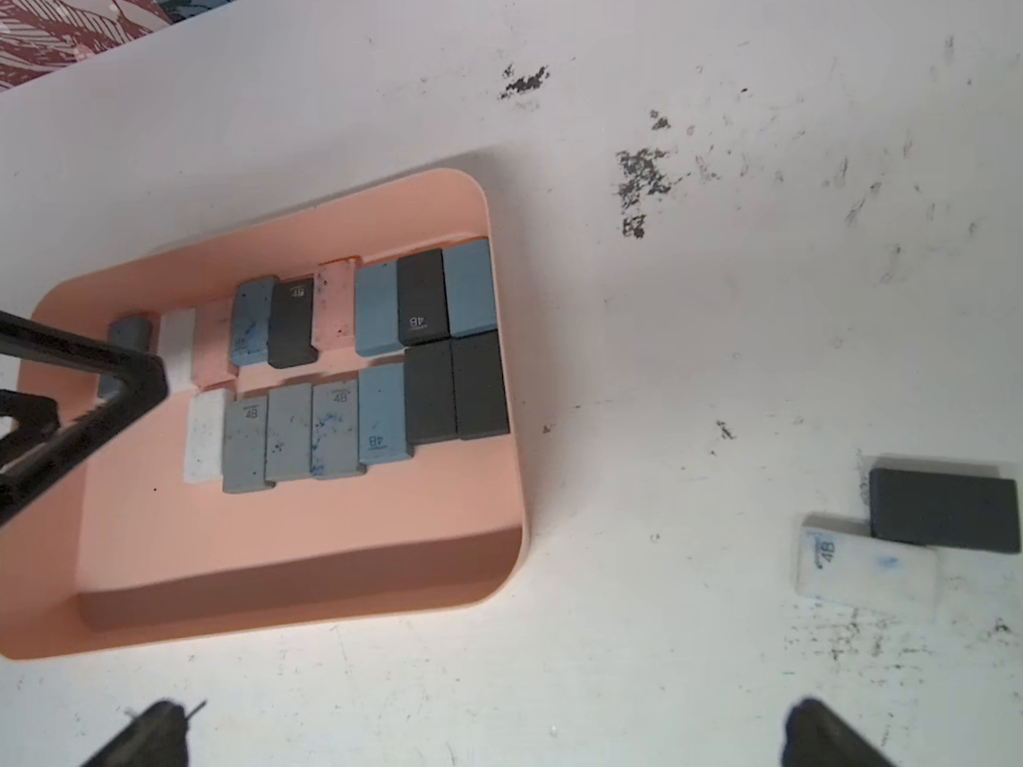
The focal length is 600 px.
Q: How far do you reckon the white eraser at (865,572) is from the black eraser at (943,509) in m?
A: 0.036
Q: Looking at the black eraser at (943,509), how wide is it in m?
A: 0.025
